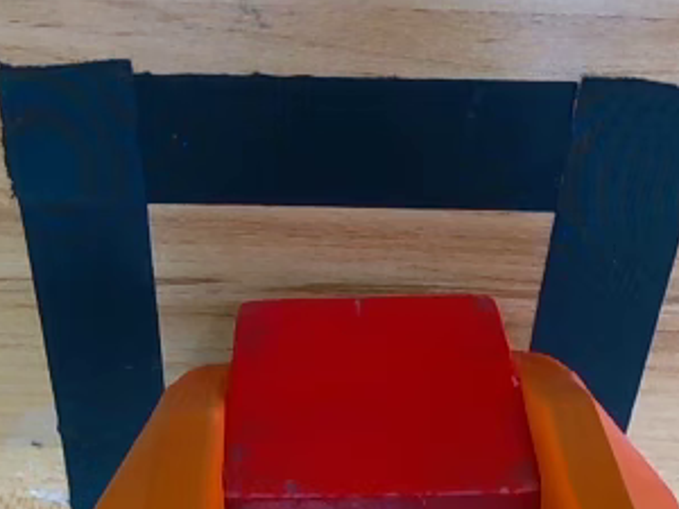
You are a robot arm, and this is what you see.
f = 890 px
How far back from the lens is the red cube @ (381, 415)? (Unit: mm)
117 mm

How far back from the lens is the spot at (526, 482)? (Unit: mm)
108 mm

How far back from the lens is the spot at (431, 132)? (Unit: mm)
132 mm

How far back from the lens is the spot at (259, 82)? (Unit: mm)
129 mm

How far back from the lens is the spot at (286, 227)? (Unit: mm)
139 mm

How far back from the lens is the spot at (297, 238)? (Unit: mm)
140 mm

